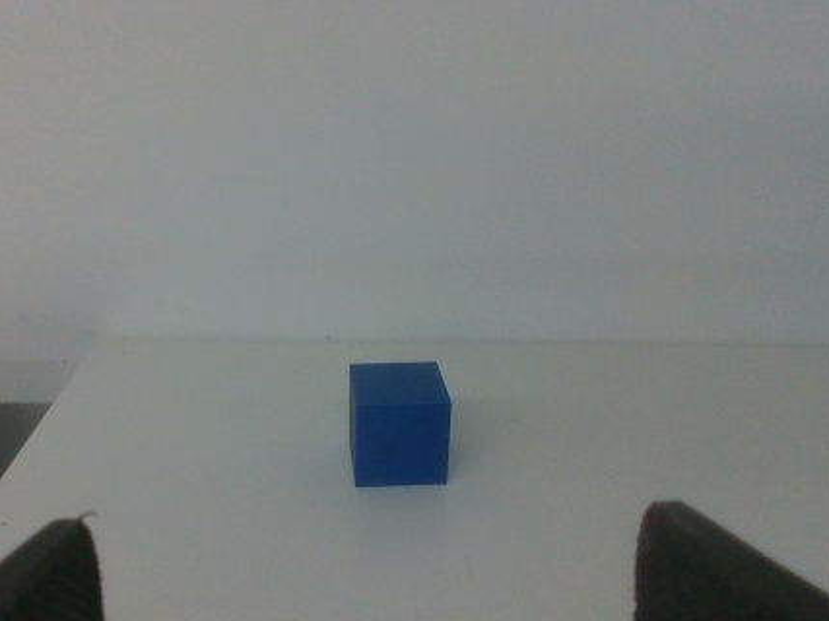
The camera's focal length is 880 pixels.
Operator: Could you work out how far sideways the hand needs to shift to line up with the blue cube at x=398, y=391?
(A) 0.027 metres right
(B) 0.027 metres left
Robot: A
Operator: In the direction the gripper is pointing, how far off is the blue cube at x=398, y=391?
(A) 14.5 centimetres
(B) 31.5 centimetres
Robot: B
